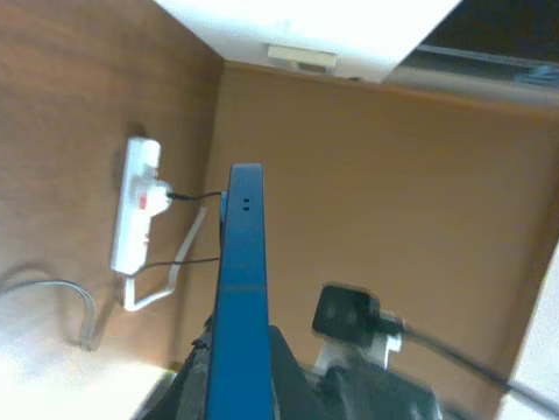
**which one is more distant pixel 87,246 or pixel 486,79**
pixel 486,79

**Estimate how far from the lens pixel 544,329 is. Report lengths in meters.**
2.207 metres

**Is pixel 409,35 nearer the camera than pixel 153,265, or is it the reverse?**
pixel 409,35

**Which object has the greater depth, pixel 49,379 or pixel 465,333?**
pixel 465,333

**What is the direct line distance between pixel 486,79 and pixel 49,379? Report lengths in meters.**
0.890 metres

